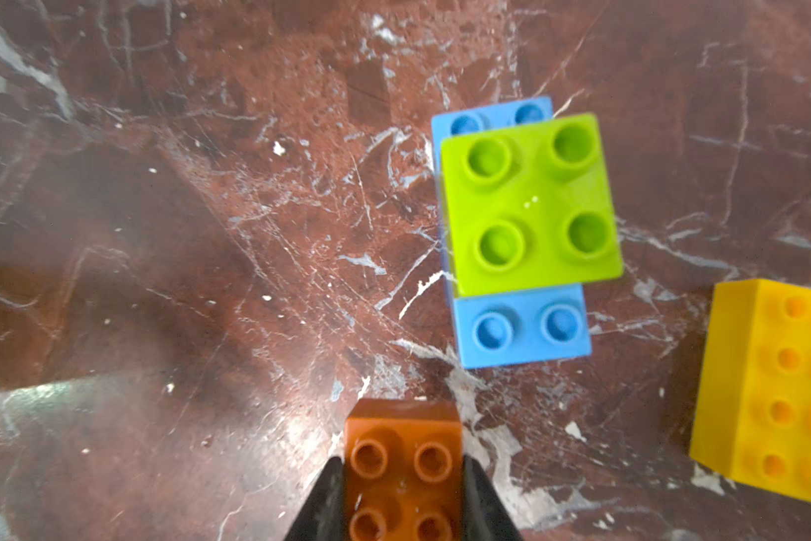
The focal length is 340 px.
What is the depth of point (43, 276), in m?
0.165
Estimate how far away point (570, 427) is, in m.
0.133
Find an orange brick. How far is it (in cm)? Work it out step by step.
Position in the image: (403, 436)
Edges: (345, 473), (462, 476)
Apparent size = √((462 - 345)² + (476 - 473)²) = 117 px
Actual size ≈ 3.0 cm
Depth = focal length × actual size / apparent size = 340 × 3.0 / 117 = 8.7 cm
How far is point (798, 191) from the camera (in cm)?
13.2
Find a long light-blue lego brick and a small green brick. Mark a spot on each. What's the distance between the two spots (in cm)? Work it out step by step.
Long light-blue lego brick: pixel (522, 326), depth ≈ 8.2 cm
Small green brick: pixel (532, 225), depth ≈ 6.5 cm
Difference in the image plane ≈ 2.1 cm
Depth difference = 8.2 - 6.5 = 1.7 cm
Total distance = √(difference in the image plane² + depth difference²) = √(2.1² + 1.7²) = 2.7 cm
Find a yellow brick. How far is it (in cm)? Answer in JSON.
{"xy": [774, 425], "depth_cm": 10.7}
